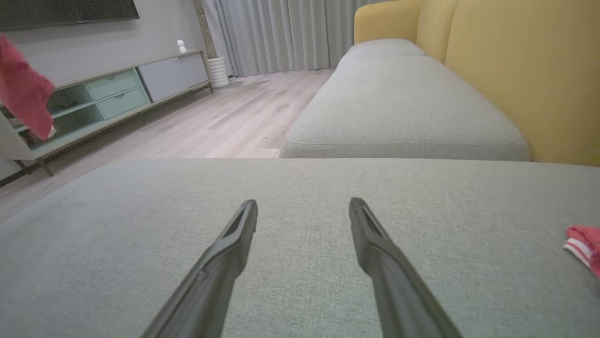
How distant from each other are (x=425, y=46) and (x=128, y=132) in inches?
99.61

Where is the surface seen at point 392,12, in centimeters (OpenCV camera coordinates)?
(85.7, -163.3, 210.4)

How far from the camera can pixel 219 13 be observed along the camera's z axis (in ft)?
10.71

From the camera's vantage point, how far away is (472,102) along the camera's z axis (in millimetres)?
581

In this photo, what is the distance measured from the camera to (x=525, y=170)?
31.1 cm

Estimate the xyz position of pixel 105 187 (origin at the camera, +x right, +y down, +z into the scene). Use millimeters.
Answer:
(-361, -1, 418)

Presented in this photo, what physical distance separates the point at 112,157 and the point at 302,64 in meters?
2.77

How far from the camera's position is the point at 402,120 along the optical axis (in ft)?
1.76

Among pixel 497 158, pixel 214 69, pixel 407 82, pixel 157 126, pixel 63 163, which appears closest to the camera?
pixel 497 158

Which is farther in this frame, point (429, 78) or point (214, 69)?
point (214, 69)

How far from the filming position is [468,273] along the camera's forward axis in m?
0.19

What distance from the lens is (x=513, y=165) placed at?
334 millimetres

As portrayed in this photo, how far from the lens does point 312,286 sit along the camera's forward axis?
0.20 metres

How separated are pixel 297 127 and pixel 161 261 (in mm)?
465

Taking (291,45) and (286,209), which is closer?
(286,209)

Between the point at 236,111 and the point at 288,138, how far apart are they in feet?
5.39

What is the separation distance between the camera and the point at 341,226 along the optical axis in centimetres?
24.8

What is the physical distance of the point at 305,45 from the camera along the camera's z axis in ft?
10.60

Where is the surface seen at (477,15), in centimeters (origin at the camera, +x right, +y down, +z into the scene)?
(66.0, -64.6, 82.3)

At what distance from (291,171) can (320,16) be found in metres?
3.44

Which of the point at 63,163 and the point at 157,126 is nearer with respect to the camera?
the point at 63,163

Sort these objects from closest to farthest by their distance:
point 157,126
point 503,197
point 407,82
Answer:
1. point 503,197
2. point 407,82
3. point 157,126

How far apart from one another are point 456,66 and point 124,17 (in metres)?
2.73
